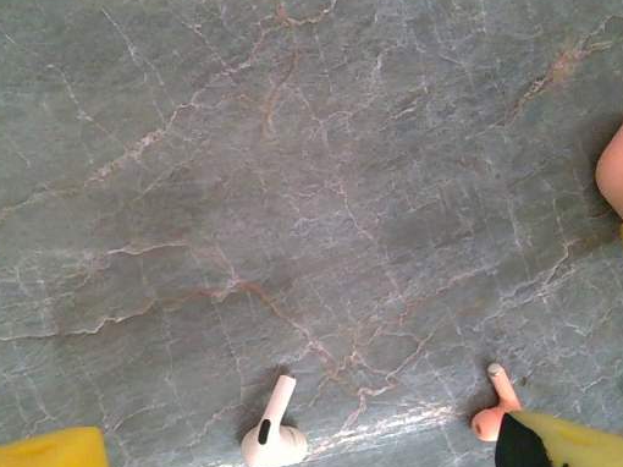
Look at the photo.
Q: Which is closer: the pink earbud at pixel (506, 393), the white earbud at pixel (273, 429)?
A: The nearer one is the white earbud.
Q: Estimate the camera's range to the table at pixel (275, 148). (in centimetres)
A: I'd say 16.3 cm.
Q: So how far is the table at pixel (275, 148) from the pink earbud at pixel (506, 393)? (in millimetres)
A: About 133 mm.
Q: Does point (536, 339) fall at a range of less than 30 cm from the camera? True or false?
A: True.
